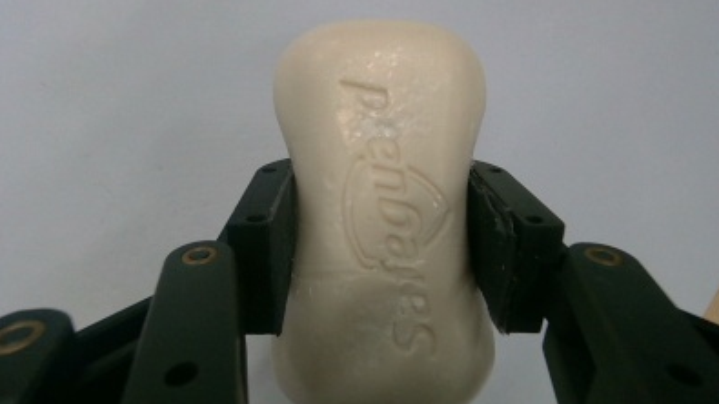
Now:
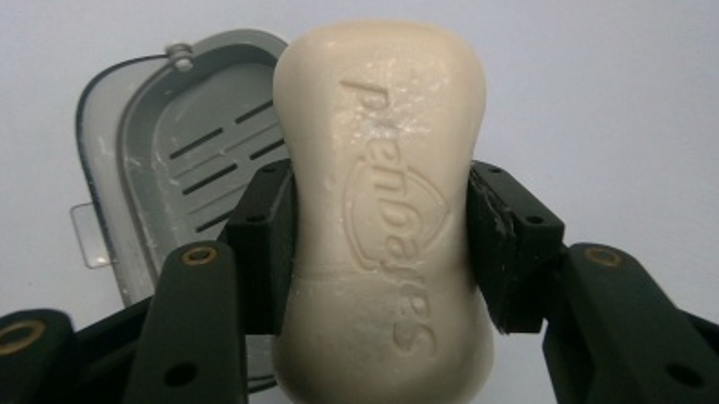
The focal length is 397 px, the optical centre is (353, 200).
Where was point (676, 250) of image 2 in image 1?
[226, 120]
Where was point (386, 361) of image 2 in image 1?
moved
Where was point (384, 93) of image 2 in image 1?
moved
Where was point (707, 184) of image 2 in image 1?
[249, 33]
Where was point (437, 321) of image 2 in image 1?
moved
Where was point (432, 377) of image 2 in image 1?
moved
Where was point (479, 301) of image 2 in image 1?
on the gripper
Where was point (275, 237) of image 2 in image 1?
on the gripper
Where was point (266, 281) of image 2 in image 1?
on the gripper
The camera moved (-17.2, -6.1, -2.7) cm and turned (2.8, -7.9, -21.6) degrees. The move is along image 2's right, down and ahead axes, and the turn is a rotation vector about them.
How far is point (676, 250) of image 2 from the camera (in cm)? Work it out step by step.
Same point in image 1: (226, 120)
Lens distortion: small
Corrected for the turn = (226, 120) rotated by (-2.8, 7.9, 21.6) degrees = (317, 112)
Shift in x = 317 - 676 = -359 px
Pixels from centre = 317 - 353 = -36 px
Depth = (focal length * move right - pixels from centre * move ahead) / shift = (397 * (-17.2) - (-36) * (-2.7)) / (-359) = (-6828.4 - 97.2) / (-359) = -6925.6 / (-359) = 19.3 cm
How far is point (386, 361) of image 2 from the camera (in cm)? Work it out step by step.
Same point in image 1: it moved, so can't triangulate
Depth ≈ 8.4 cm
